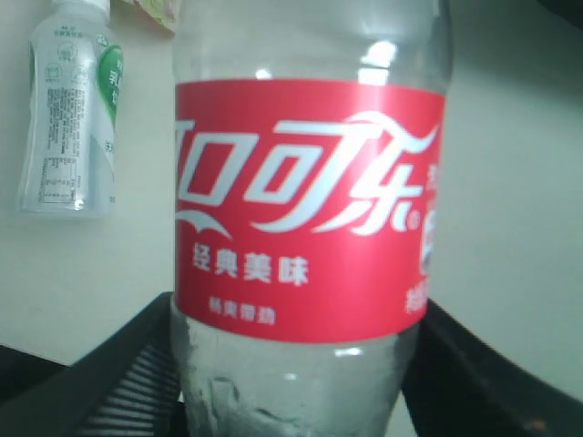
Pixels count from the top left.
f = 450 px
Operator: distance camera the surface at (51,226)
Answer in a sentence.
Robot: It's about 36.9cm away.
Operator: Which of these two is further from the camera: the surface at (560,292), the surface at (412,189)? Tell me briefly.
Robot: the surface at (560,292)
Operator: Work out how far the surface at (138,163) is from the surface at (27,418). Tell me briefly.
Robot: Approximately 32.2cm.
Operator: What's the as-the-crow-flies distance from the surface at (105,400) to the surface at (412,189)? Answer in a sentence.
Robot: It comes to 6.1cm.
